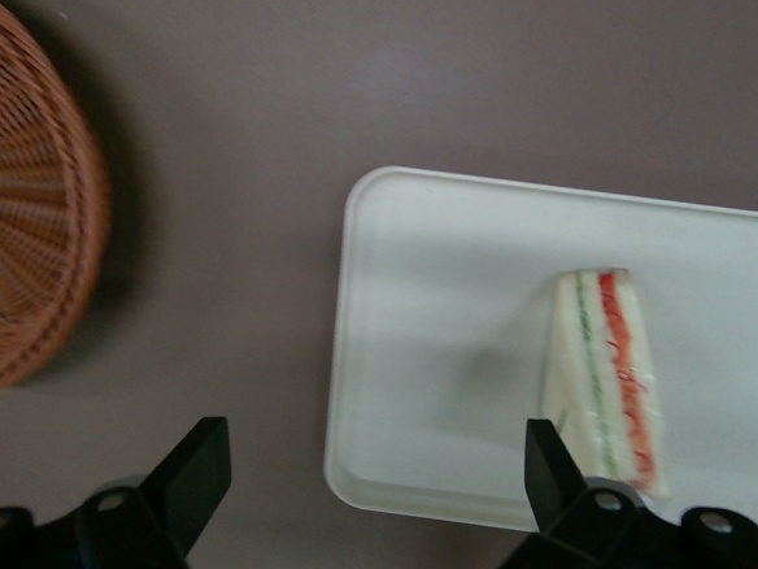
I need the approach-axis distance from the fingertips to the sandwich seen at [610, 382]. Spell it out. thirteen centimetres
Quick one: fingertip distance to the cream tray seen at [441, 335]? Spell it out. twenty-one centimetres
Based on this wrist cam shot, is the sandwich seen at [610, 382] left of where the TCP is now? Write 1 for yes and 0 for no. 0
Is the separation between the reddish-brown wicker basket seen at [39, 205] and the tool tip below 70 centimetres? Write 1 for yes and 0 for no. 1
